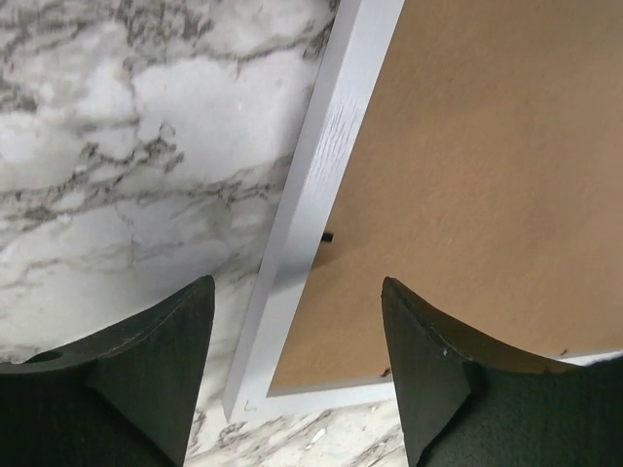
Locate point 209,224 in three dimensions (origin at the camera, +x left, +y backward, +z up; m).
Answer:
(0.040, -0.145, 0.005)

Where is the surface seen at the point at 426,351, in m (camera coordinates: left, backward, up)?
(-0.027, -0.091, -0.027)

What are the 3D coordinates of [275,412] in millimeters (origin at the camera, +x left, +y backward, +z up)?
(19, -190, -87)

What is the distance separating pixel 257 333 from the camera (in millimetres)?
162

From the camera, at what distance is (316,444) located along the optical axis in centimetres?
24.7

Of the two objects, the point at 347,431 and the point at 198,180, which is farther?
the point at 347,431

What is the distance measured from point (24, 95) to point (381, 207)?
0.423 ft

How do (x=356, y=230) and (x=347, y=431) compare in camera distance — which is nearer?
(x=356, y=230)

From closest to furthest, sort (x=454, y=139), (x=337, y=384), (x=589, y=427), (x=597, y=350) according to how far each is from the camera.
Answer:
1. (x=589, y=427)
2. (x=454, y=139)
3. (x=337, y=384)
4. (x=597, y=350)

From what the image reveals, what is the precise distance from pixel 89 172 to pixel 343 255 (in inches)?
4.02

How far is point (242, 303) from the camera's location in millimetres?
169

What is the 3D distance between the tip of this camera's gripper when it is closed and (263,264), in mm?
21

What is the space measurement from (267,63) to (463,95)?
0.085 meters

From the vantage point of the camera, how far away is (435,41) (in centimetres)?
14.1

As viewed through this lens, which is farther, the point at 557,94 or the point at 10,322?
the point at 557,94

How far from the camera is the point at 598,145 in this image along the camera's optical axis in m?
0.217

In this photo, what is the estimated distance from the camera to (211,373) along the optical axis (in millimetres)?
180

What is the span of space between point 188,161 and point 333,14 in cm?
7.1

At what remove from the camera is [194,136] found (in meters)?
0.128

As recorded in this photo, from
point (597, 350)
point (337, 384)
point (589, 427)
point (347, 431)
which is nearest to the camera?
point (589, 427)

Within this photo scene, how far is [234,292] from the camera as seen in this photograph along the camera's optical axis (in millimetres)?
164

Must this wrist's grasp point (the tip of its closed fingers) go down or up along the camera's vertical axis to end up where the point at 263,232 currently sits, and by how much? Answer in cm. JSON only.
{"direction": "up", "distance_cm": 2.1}

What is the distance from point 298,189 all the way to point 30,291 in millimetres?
99

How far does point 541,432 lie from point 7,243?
147 millimetres

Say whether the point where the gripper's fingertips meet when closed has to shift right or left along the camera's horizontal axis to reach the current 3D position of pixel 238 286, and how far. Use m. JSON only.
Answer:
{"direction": "left", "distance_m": 0.026}

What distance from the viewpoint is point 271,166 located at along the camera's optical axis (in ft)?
0.476

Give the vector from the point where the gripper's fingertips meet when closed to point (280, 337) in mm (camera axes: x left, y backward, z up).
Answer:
(8, -20, -25)
